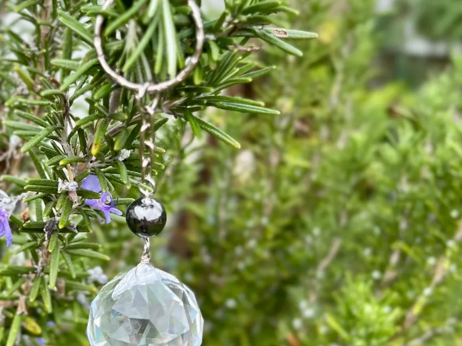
- The faceted crystal ball closer than 20in to the lens? True or false?
- true
- What's the camera's distance to the black metal bead at [145, 217], in inches?
- about 9.3in
- What is the distance between the camera and the small jump ring at [152, 85], in inches?
- about 8.5in
- How far is the faceted crystal ball at [144, 326] located from the surface at [138, 343], in inches?
- about 0.2in
